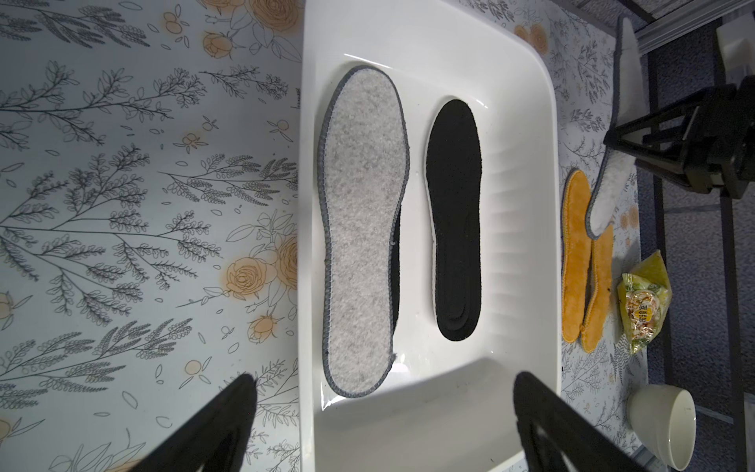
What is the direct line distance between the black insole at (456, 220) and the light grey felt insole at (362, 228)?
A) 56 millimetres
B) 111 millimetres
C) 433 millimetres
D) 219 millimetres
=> B) 111 millimetres
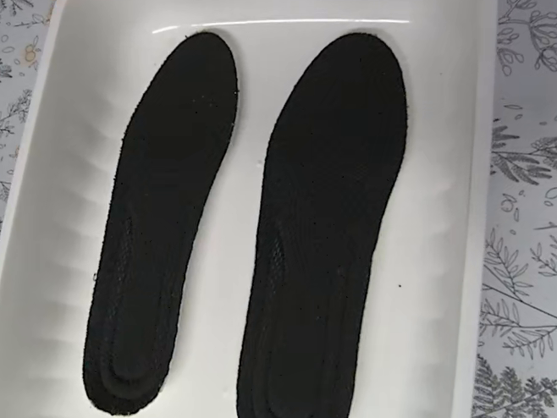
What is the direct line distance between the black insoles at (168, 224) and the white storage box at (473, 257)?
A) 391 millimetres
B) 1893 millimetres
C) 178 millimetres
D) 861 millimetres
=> C) 178 millimetres
